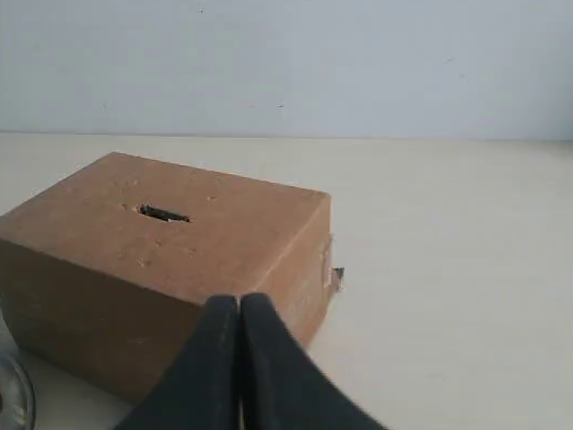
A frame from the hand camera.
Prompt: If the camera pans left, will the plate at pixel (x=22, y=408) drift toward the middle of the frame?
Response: yes

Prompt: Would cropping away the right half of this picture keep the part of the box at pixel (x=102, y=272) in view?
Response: yes

